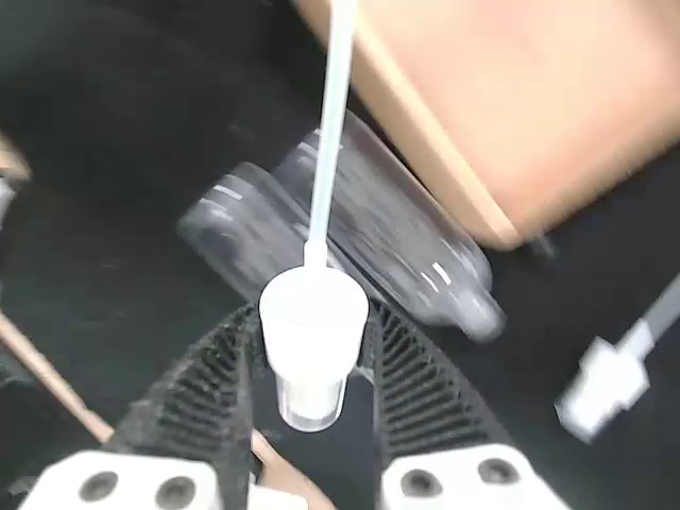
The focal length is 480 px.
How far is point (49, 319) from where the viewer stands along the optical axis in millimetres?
222

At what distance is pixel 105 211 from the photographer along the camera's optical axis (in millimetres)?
220

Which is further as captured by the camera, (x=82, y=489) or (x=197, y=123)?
(x=197, y=123)

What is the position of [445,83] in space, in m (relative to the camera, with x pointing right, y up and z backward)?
(0.053, 0.078, -0.226)

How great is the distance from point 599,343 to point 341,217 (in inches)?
5.82

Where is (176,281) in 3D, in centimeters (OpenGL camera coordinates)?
(-7.3, -1.5, -22.5)

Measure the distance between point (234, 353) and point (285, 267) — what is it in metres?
0.12

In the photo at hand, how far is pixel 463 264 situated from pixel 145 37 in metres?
0.17

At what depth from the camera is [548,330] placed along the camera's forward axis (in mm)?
241

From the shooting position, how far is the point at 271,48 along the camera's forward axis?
0.718 ft

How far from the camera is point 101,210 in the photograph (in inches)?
8.64

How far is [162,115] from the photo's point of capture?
8.56 inches

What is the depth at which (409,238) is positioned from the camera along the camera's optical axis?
21.2 cm

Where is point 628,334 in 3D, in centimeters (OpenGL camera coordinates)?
(14.9, -4.3, -24.4)

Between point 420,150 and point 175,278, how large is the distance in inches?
4.96

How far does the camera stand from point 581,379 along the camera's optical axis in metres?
0.24

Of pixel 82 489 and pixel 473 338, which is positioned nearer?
pixel 82 489

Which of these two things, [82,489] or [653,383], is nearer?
[82,489]

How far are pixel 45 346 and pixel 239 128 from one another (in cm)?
13.5

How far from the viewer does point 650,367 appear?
24.7 cm

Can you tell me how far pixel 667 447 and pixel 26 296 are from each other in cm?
32.9
